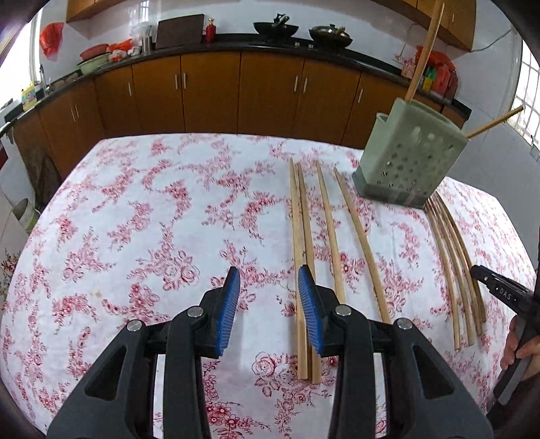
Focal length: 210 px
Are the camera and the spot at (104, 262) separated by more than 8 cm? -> yes
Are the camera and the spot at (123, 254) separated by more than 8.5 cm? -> yes
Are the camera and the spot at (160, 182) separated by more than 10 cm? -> yes
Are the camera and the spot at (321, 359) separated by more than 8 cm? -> yes
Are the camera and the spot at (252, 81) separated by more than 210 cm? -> no
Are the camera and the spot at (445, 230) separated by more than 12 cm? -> yes
